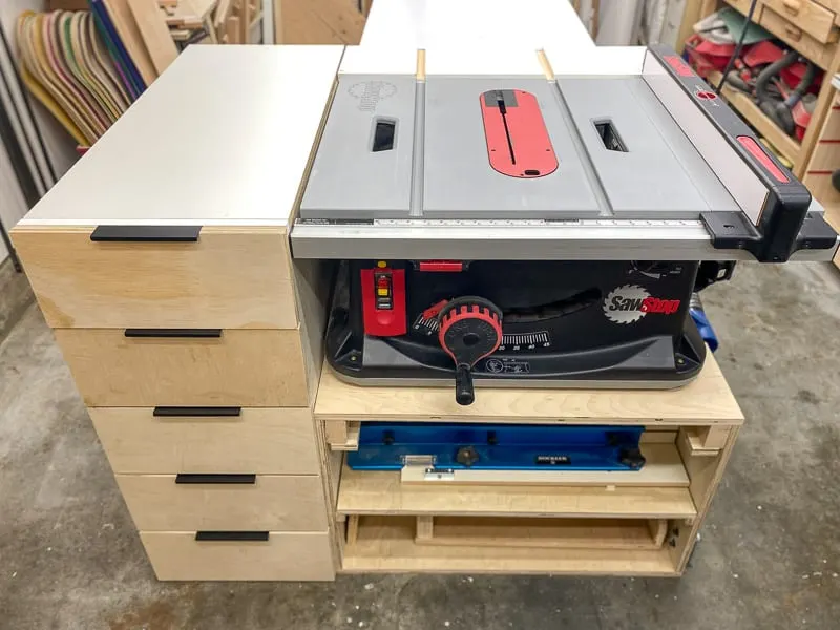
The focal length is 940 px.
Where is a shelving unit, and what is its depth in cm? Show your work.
Position in the image: (534, 499)
Opposite edges: (336, 496), (720, 474)
Span in the image = sqrt((720 - 336)^2 + (496 - 474)^2) = 385 px
Real span ≈ 66.4 cm
Depth = focal length * real span / span in the image = 940 * 66.4 / 385 = 162.1 cm
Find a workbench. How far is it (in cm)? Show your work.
Position in the image: (265, 386)
Opposite edges: (49, 192), (679, 570)
Span in the image = sqrt((679 - 49)^2 + (570 - 192)^2) = 735 px
Real span ≈ 112.8 cm
Depth = focal length * real span / span in the image = 940 * 112.8 / 735 = 144.3 cm
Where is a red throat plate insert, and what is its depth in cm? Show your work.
Position in the image: (517, 134)
Opposite edges: (496, 89), (537, 176)
Span in the image = sqrt((537 - 496)^2 + (176 - 89)^2) = 96 px
Real span ≈ 14.5 cm
Depth = focal length * real span / span in the image = 940 * 14.5 / 96 = 142.0 cm
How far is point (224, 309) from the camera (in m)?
1.287
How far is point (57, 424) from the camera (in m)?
2.044
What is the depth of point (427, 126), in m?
1.454
